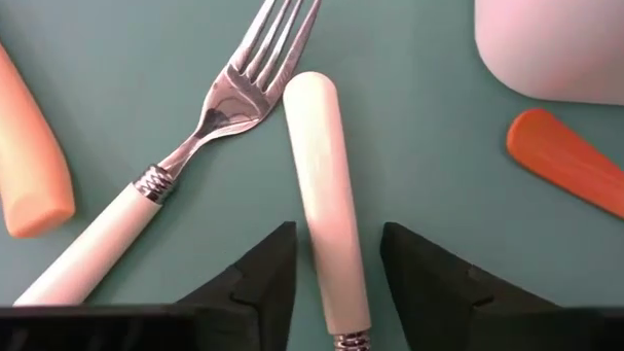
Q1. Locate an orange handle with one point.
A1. (21, 154)

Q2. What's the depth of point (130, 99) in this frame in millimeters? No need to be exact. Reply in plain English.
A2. Looking through the camera, point (130, 99) is about 115 mm away.

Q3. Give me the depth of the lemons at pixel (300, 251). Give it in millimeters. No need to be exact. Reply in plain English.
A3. I can't see the lemons here.

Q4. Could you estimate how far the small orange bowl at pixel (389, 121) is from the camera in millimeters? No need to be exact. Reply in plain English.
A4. I can't spot any small orange bowl.

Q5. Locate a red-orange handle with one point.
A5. (571, 165)

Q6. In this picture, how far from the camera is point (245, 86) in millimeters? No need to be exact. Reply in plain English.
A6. From where the picture was taken, point (245, 86) is about 110 mm away.

